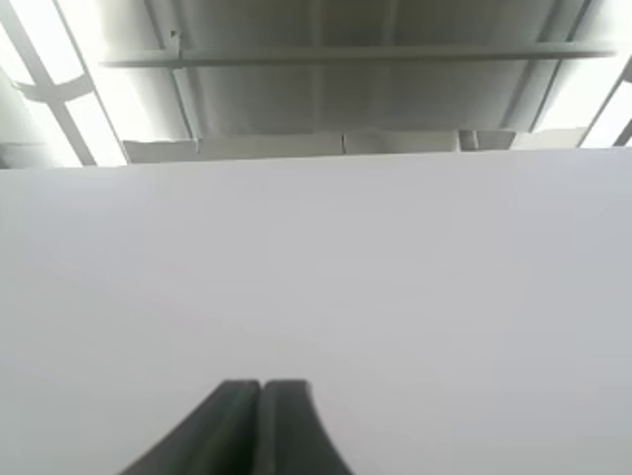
Find the real distance, not the image one, between point 552,387 and point 563,425.
Answer: 0.028 metres
Find the real distance, not the image one, between point 613,331 and point 221,204.
Answer: 0.315 metres
Find the real distance, not the image one, between point 569,297 and point 175,75.
Answer: 1.149 metres
Depth reading at point 552,387?
Answer: 0.534 metres
